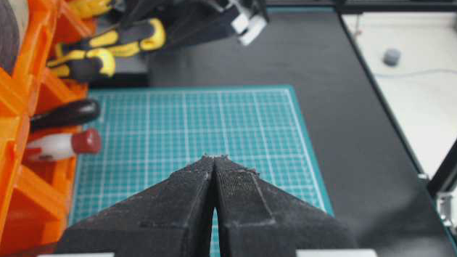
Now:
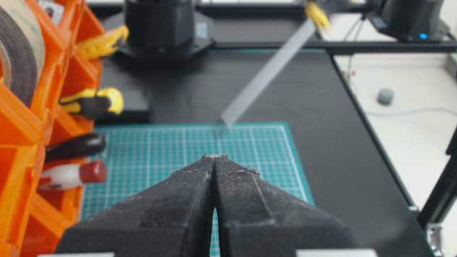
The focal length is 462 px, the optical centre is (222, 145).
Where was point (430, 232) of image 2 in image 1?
[440, 201]
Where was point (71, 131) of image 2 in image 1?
[62, 96]
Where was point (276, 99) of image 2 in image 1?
[280, 60]
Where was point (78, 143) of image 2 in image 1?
[70, 110]
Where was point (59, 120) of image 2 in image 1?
[48, 84]
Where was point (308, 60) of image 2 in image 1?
[315, 19]
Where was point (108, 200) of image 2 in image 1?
[105, 167]
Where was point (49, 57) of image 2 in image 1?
[34, 17]
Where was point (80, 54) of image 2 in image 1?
[72, 13]
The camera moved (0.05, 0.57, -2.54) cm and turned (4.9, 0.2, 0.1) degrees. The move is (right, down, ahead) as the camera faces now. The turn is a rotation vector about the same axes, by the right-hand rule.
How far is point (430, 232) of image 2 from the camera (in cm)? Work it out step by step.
Match in image 1: (440, 201)
Lens distortion: small
Corrected for the turn = (440, 201) rotated by (-4.9, -0.2, -0.1) degrees = (441, 241)
Disparity in x = 441 − 430 = 11 px
Pixels from centre = 441 − 222 = 219 px
Depth = (focal length × move right − pixels from centre × move ahead) ÷ disparity = (462 × 0.05 − 219 × (-2.54)) ÷ 11 = (23.1 − (-556.26)) ÷ 11 = 579.36 ÷ 11 = 52.7 cm
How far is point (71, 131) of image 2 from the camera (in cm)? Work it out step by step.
Match in image 1: (62, 96)
Lens distortion: small
Corrected for the turn = (62, 96) rotated by (-4.9, -0.2, -0.1) degrees = (61, 136)
Disparity in x = 61 − 71 = -10 px
Pixels from centre = 61 − 222 = -161 px
Depth = (focal length × move right − pixels from centre × move ahead) ÷ disparity = (462 × 0.05 − (-161) × (-2.54)) ÷ (-10) = (23.1 − 408.94) ÷ (-10) = -385.84 ÷ (-10) = 38.6 cm
